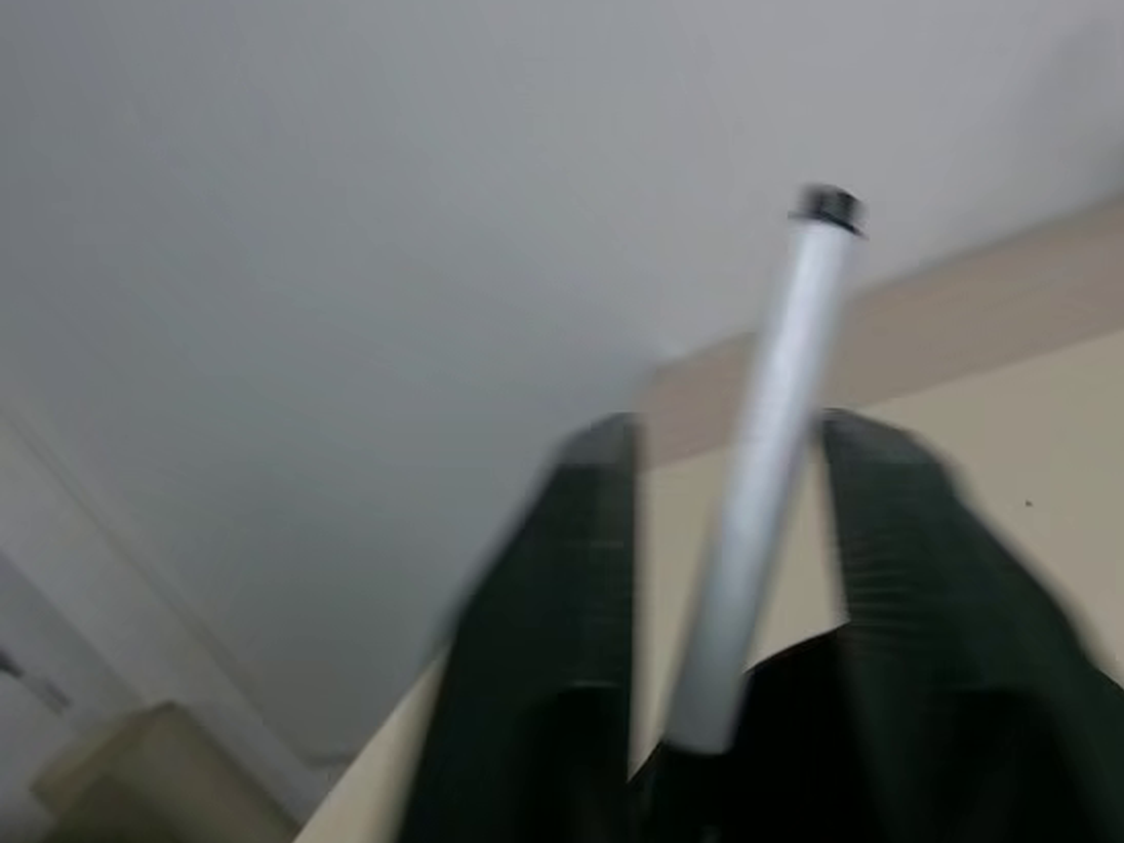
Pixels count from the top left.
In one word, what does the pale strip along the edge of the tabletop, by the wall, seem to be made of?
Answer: Wood
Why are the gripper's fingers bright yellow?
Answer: They aren't yellow; the gripper's fingers are black or very dark.
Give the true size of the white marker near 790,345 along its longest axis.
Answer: Approximately 7.4 centimeters.
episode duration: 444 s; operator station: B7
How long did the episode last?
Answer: 444 s
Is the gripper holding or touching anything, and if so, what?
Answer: Apparently a pale, marker-like stick
